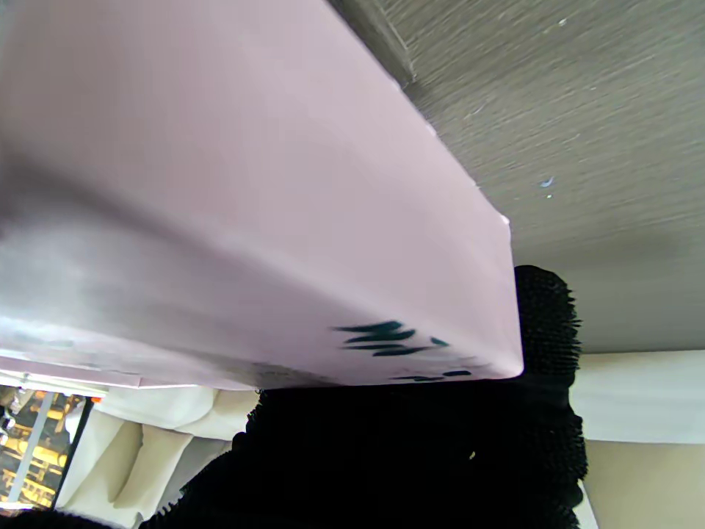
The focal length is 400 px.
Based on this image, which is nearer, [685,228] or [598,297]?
[685,228]

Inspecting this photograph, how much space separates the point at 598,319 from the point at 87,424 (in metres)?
0.82

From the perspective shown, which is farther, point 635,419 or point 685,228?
point 635,419

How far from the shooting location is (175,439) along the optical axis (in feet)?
2.22

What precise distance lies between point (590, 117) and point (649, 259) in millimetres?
119

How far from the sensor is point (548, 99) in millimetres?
132

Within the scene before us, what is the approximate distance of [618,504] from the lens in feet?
1.05

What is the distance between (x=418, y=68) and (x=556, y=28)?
0.04 m

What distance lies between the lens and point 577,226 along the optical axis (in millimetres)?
200

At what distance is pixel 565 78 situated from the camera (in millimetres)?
125

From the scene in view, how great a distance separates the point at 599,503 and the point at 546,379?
1.009 ft

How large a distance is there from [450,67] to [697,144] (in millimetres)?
85

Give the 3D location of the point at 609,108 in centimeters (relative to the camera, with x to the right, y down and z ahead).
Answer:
(7.6, -4.7, 13.3)

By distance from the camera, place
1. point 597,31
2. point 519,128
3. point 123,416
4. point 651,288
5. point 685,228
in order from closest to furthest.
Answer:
1. point 597,31
2. point 519,128
3. point 685,228
4. point 651,288
5. point 123,416

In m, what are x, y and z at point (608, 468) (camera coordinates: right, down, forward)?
(0.199, 0.160, 0.336)

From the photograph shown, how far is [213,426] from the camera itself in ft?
2.16

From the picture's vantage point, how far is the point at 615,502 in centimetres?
32.2

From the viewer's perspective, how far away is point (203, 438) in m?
0.65

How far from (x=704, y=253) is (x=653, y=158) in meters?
0.09

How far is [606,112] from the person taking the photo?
0.442ft

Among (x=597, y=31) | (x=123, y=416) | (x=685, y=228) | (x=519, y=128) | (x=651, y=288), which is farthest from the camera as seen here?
(x=123, y=416)

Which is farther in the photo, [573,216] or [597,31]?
[573,216]

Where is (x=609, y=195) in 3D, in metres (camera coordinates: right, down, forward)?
(0.101, -0.027, 0.175)
